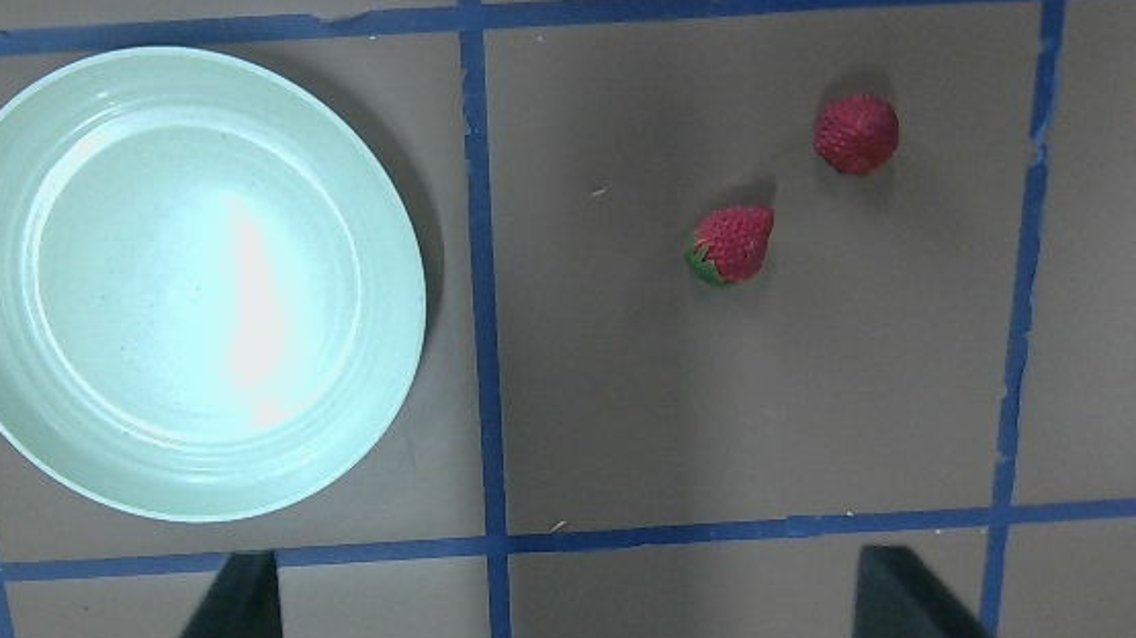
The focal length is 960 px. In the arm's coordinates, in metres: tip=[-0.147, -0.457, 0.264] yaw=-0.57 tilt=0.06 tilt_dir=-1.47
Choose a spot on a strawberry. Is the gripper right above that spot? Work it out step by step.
Strawberry: at (729, 252)
Going straight down, the gripper lands at: (514, 271)
Gap right in the picture ≈ 0.088 m
Gap up in the picture ≈ 0.011 m
Picture right, in the arm's axes = (cos(yaw), sin(yaw)) = (cos(-0.57), sin(-0.57)) = (0.842, -0.540)
Picture up, in the arm's axes = (-sin(yaw), cos(yaw)) = (0.540, 0.842)
Move = gap right · picture right + gap up · picture up = 0.088 · (0.842, -0.540) + 0.011 · (0.540, 0.842) = (0.080, -0.038) m
Target = tip + move = (-0.147, -0.457) + (0.080, -0.038) = (-0.067, -0.495) m
Distance to move = √(0.080² + (-0.038)²) = 0.089 m
Lined up (within 0.02 m)? 0.089 ≥ 0.02, so no
